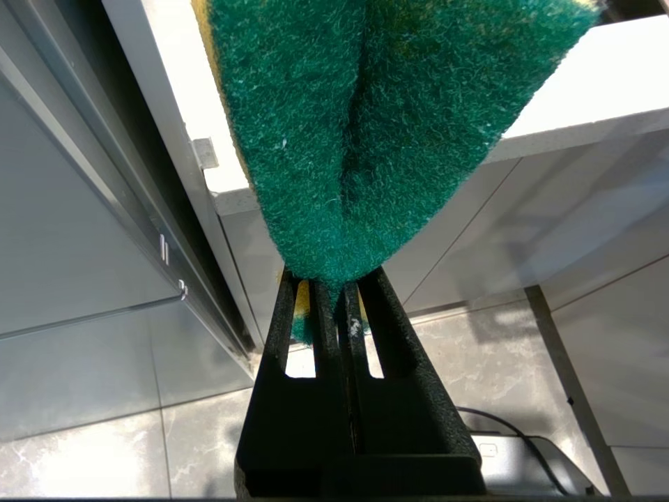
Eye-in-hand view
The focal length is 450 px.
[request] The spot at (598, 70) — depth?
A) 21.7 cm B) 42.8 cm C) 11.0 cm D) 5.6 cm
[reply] B
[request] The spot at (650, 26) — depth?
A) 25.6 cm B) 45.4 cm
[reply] B
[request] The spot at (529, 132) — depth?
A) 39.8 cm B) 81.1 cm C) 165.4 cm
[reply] A
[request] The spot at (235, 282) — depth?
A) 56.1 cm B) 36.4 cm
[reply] A
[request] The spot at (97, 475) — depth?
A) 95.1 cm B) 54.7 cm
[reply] A
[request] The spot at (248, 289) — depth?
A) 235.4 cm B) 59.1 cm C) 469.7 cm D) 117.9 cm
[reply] B
